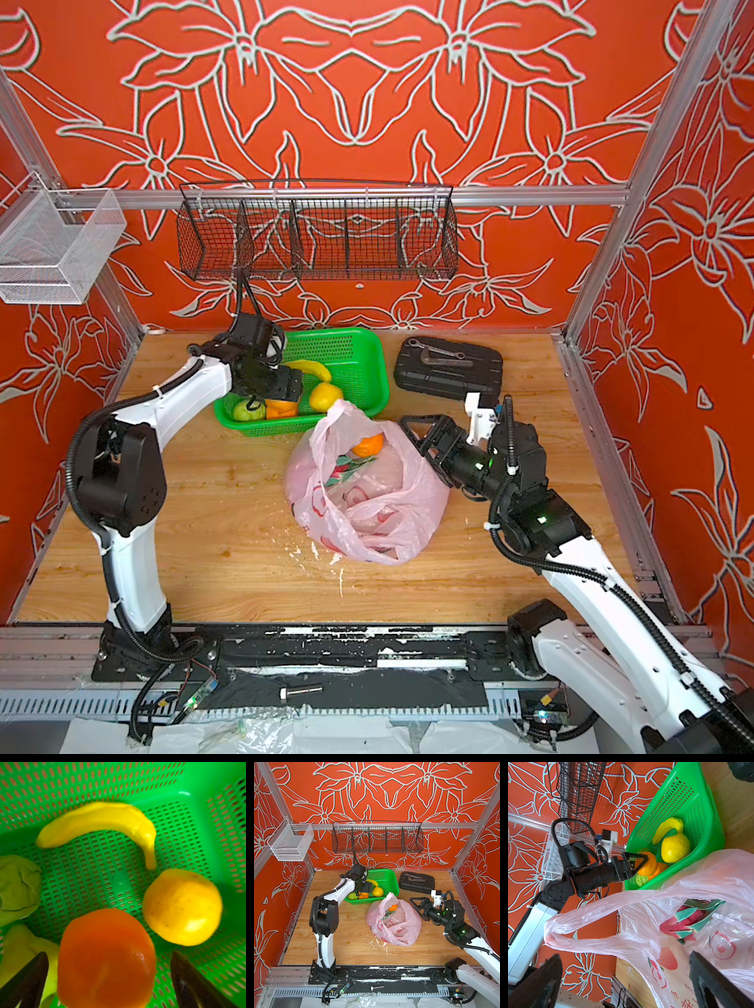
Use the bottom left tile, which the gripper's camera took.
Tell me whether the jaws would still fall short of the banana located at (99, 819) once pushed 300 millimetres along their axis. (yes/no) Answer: no
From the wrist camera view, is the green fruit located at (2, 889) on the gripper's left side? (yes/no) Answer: yes
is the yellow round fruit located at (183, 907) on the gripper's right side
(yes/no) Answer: yes
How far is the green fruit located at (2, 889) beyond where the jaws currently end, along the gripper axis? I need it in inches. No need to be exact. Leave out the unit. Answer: 2
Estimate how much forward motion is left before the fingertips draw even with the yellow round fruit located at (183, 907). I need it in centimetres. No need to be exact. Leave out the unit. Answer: 4
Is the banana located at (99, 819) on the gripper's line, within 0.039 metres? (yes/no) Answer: no
